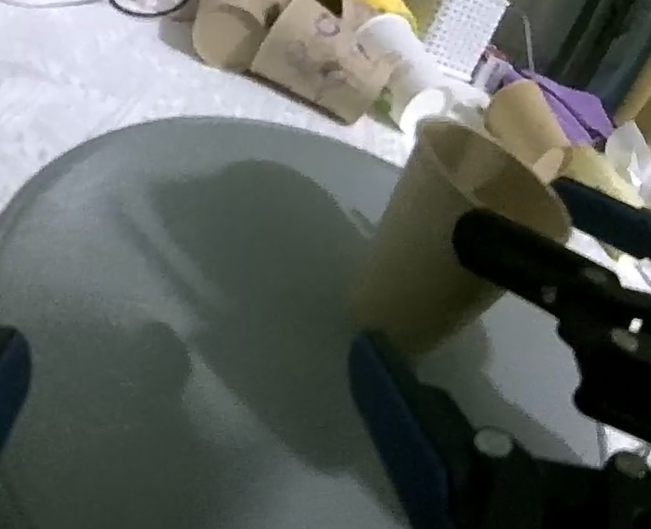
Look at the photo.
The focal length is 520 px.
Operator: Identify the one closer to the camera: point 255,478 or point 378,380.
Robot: point 378,380
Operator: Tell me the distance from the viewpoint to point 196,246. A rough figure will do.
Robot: 21 centimeters
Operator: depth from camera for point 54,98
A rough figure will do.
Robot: 24 centimeters
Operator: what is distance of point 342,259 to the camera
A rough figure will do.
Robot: 25 centimeters
